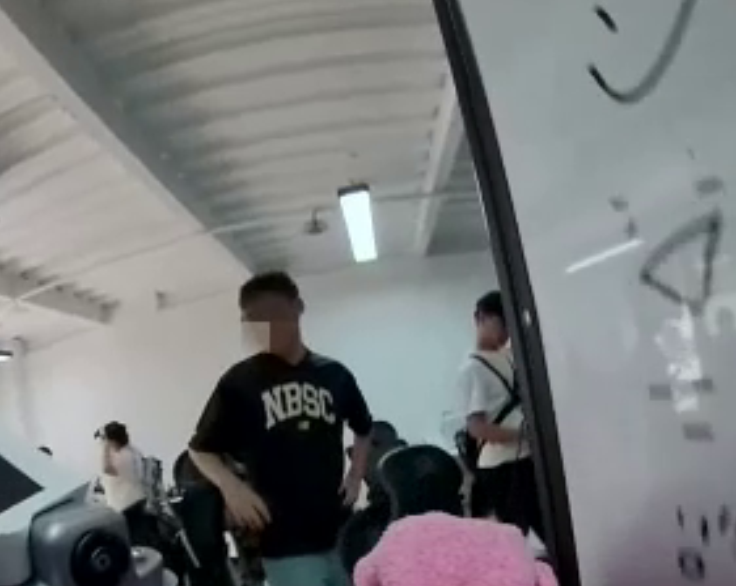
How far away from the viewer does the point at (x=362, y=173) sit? The point at (x=362, y=173) sits about 3.1 metres away.
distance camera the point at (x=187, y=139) About 2.4 metres from the camera.
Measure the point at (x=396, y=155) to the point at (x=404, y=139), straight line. Somewhere around 0.2 metres.
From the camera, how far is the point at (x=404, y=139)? The camera is 2.8 metres from the point at (x=404, y=139).
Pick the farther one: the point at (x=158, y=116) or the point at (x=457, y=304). I think the point at (x=457, y=304).
